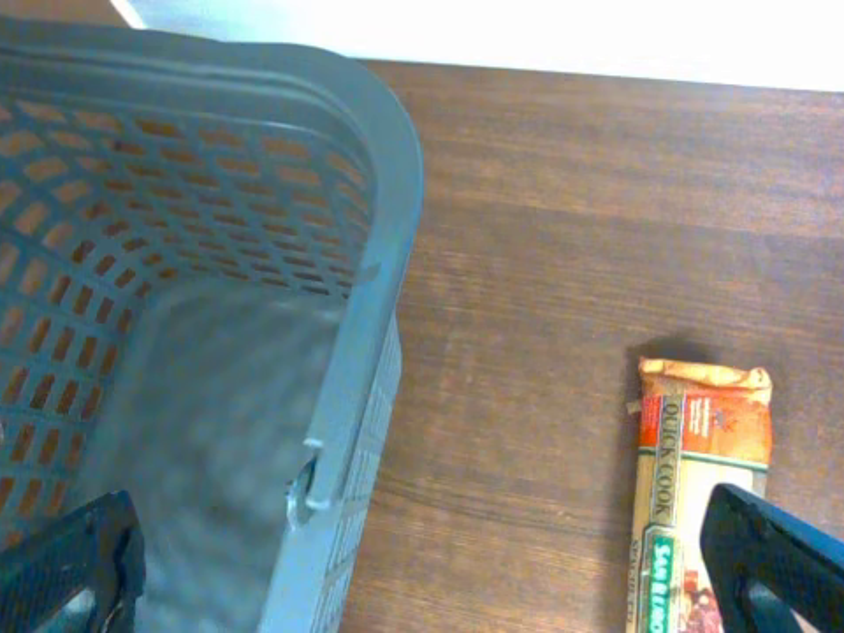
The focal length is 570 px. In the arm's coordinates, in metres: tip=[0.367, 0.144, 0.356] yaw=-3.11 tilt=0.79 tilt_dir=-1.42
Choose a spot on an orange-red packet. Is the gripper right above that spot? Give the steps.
Orange-red packet: at (707, 419)
Going straight down, the gripper lands at: (482, 515)
Error right in the image ≈ 0.162 m
Error up in the image ≈ 0.065 m
Image right, in the arm's axes = (cos(yaw), sin(yaw)) = (cos(-3.11), sin(-3.11)) = (-1.000, -0.032)
Image up, in the arm's axes = (-sin(yaw), cos(yaw)) = (0.032, -1.000)
Move = error right * image right + error up * image up = 0.162 * (-1.000, -0.032) + 0.065 * (0.032, -1.000) = (-0.160, -0.070) m
Goal = tip + move = (0.367, 0.144) + (-0.160, -0.070) = (0.207, 0.074) m
Length of the move = sqrt((-0.160)^2 + (-0.070)^2) = 0.175 m
Lined up (within 0.02 m)? 0.175 >= 0.02, so no
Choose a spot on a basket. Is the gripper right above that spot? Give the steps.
Basket: at (145, 190)
Going straight down, the gripper lands at: (482, 515)
Error right in the image ≈ -0.203 m
Error up in the image ≈ 0.193 m
Image right, in the arm's axes = (cos(yaw), sin(yaw)) = (cos(-3.11), sin(-3.11)) = (-1.000, -0.032)
Image up, in the arm's axes = (-sin(yaw), cos(yaw)) = (0.032, -1.000)
Move = error right * image right + error up * image up = -0.203 * (-1.000, -0.032) + 0.193 * (0.032, -1.000) = (0.209, -0.187) m
Goal = tip + move = (0.367, 0.144) + (0.209, -0.187) = (0.576, -0.043) m
Length of the move = sqrt(0.209^2 + (-0.187)^2) = 0.280 m
Lined up (within 0.02 m)? 0.280 >= 0.02, so no
